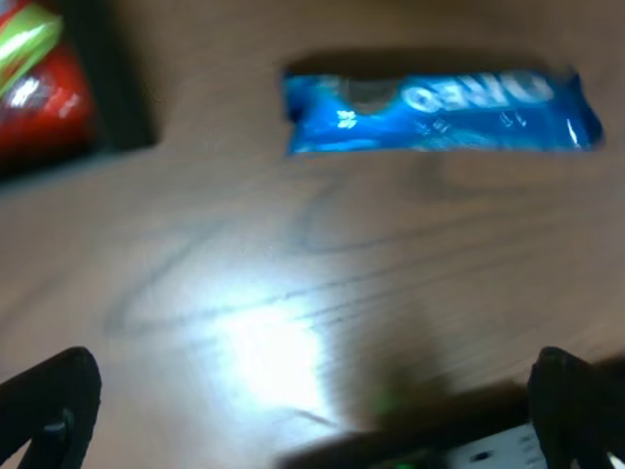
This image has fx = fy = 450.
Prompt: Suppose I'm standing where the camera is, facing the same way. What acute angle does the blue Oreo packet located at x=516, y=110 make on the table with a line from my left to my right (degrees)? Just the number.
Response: 1

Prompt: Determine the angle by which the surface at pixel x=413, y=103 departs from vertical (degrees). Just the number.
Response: 85

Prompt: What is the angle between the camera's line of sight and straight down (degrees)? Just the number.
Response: 15

